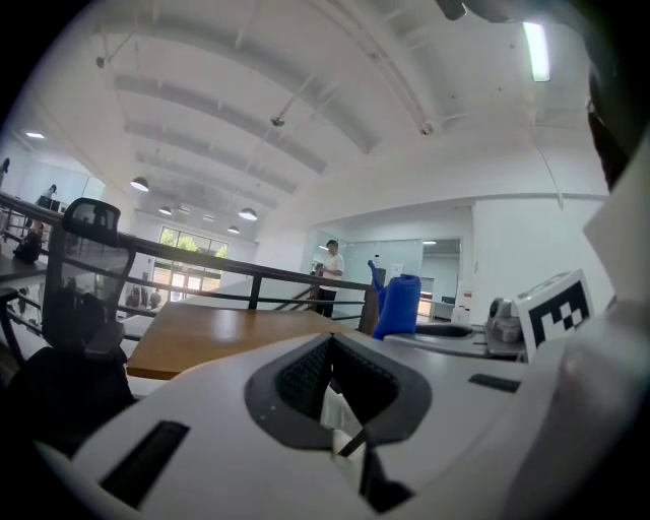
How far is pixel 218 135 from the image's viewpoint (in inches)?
96.67

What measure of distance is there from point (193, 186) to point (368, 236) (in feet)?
19.89

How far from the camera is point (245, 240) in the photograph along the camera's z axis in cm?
607.4

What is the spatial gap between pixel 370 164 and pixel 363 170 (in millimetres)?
173

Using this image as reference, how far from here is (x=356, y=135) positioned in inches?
90.13

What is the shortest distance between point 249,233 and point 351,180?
16.696 feet

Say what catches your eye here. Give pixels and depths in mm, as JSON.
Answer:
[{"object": "blue cloth", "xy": [397, 304], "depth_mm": 135}]

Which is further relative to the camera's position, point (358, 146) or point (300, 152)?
point (300, 152)

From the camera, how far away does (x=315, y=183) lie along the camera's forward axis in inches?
148.90

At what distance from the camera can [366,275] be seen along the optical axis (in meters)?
4.29

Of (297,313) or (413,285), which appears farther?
(297,313)

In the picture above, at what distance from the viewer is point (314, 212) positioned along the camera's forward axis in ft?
11.46

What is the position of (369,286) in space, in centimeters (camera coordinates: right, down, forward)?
(52.2, 35.0, 186.3)

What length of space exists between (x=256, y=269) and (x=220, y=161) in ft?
13.36

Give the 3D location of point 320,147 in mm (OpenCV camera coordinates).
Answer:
(-150, -2409, 2895)

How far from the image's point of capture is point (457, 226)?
272.9cm

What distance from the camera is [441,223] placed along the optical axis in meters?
2.98

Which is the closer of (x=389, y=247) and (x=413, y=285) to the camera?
(x=413, y=285)
